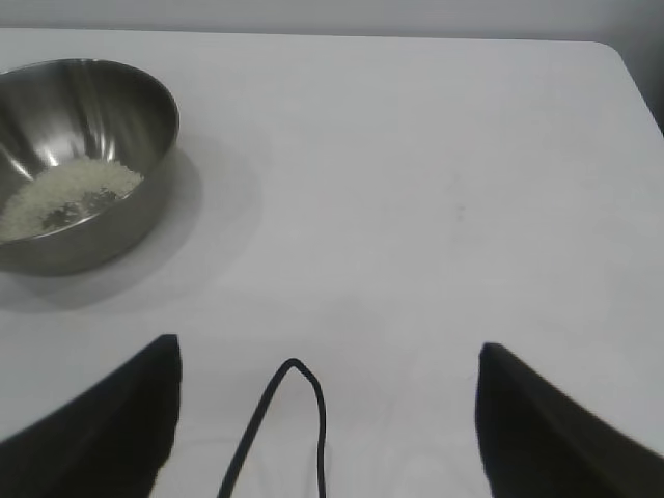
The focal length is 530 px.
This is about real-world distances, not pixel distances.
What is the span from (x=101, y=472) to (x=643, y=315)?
1.271ft

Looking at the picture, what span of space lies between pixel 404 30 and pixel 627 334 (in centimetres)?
46.9

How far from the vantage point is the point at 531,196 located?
1.495 ft

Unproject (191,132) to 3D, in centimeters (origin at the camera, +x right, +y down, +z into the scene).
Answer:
(-14.2, -10.4, 52.8)

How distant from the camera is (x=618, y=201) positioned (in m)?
0.448

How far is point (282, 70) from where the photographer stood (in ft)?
1.975

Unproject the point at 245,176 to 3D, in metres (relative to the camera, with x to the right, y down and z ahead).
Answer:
(-0.082, -0.055, 0.483)

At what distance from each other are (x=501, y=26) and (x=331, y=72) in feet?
0.762

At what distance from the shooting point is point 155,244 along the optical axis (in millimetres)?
433

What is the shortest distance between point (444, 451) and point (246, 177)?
0.284m

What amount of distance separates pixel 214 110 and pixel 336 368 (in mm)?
321

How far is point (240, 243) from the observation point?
43.1 cm

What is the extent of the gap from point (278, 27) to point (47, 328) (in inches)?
18.98

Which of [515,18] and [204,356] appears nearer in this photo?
[204,356]

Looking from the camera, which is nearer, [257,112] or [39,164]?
[39,164]

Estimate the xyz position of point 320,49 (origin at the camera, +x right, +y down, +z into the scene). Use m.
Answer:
(-0.018, -0.222, 0.629)

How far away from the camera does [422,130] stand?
20.47 inches

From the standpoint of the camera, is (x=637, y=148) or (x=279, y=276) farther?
(x=637, y=148)

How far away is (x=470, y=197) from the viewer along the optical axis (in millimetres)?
457

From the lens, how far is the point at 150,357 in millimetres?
107

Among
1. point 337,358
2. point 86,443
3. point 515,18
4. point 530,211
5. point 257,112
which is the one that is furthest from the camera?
point 515,18

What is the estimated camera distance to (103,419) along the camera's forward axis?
0.085 metres

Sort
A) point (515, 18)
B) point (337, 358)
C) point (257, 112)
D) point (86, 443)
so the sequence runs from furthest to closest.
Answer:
point (515, 18) > point (257, 112) > point (337, 358) > point (86, 443)
